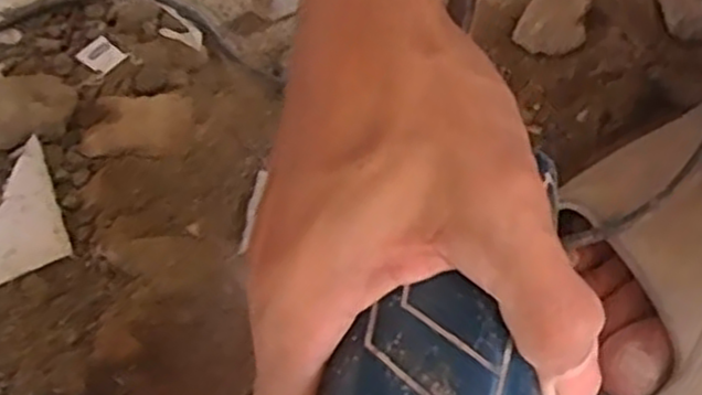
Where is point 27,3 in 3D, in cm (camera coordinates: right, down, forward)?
(-21.7, -12.9, 53.4)

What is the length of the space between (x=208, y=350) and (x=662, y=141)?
0.25m

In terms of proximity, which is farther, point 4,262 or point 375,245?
point 4,262

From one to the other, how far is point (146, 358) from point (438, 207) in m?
0.23

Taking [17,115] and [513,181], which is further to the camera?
[17,115]

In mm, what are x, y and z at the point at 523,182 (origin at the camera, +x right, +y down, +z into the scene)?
(44, -4, 204)

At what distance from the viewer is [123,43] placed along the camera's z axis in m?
0.52

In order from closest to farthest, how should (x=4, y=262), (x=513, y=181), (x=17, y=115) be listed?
1. (x=513, y=181)
2. (x=4, y=262)
3. (x=17, y=115)

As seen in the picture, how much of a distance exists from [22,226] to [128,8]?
7.06 inches

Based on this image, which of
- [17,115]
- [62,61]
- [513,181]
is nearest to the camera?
[513,181]

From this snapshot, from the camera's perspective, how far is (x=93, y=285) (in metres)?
0.41

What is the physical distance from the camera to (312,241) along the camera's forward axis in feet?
0.70

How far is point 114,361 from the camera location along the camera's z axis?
15.13 inches

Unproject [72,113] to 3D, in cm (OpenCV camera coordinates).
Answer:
(-16.5, -5.0, 47.1)

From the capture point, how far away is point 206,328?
39.9 cm

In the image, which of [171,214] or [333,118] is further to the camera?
[171,214]

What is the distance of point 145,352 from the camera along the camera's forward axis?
38.8 cm

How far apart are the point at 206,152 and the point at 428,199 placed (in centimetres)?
27.5

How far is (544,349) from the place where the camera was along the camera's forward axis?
0.660 ft

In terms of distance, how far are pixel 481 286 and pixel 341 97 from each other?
6.4 centimetres

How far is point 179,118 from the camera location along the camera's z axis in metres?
0.48

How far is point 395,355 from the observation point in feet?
0.69
